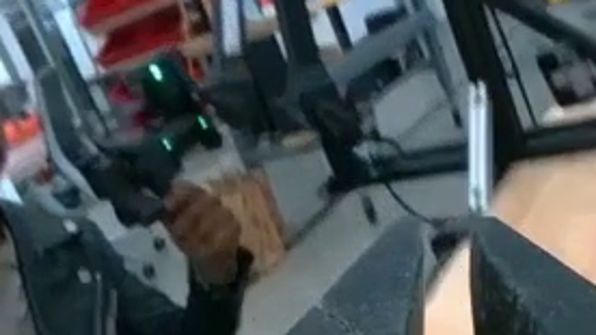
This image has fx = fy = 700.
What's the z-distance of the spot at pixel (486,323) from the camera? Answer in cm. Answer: 9.3 centimeters.
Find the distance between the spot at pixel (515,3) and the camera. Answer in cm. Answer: 75.2 centimeters.
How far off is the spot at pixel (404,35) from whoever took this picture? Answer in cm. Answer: 342.8 centimeters.
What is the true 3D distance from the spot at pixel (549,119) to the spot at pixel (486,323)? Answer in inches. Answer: 31.1 inches.
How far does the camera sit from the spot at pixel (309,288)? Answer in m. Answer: 2.781 meters.
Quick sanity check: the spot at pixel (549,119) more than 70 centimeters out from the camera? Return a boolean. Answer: True
